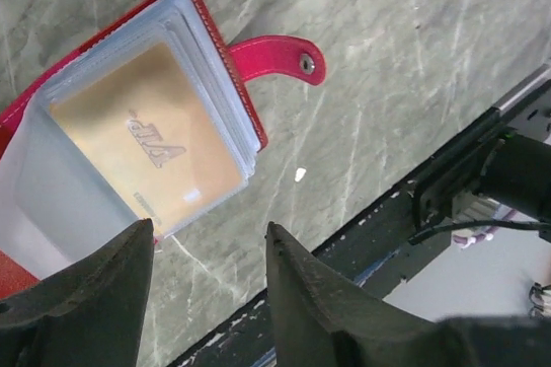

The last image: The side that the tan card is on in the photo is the left.
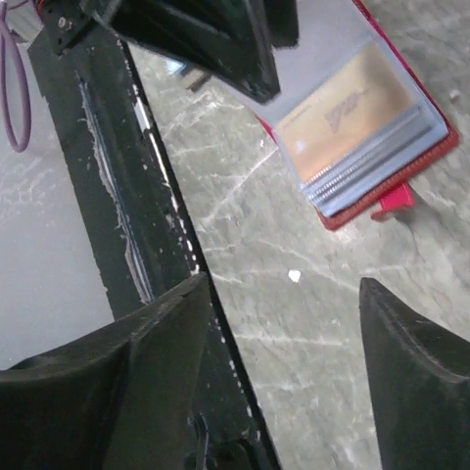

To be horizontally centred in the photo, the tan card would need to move left.
